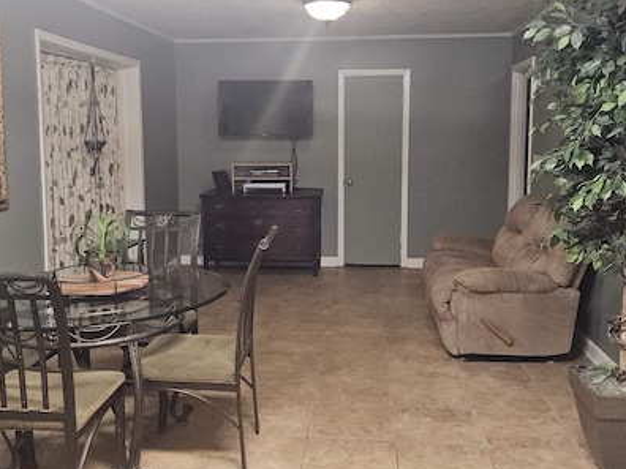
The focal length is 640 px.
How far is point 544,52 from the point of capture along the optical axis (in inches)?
102

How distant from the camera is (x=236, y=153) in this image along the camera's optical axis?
6.54 metres

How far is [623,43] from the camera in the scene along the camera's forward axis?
7.65 feet

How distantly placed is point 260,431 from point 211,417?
29cm

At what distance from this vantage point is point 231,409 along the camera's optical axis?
3285 millimetres

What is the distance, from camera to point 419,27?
222 inches

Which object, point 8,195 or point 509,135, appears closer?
point 8,195

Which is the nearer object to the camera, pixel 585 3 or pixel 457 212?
pixel 585 3

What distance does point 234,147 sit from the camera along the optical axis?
653cm

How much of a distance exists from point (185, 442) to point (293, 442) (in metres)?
0.49

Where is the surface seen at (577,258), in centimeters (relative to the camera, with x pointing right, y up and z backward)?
(109, -9, -268)

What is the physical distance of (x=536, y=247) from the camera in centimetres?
404

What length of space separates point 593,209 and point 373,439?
1.40 meters

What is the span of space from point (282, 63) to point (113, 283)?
4.15m

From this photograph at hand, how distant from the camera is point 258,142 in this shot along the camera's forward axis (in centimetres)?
649

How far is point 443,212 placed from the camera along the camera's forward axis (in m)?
6.41

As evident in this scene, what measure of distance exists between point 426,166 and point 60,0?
3.72 meters

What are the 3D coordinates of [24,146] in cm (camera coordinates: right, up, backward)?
(-163, 50, -358)

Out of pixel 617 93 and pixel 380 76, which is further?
pixel 380 76

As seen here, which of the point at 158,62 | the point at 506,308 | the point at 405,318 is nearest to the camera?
the point at 506,308

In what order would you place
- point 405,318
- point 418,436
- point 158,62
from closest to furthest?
point 418,436, point 405,318, point 158,62

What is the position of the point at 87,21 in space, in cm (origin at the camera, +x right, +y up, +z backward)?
(-155, 147, -432)

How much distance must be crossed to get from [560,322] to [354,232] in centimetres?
292
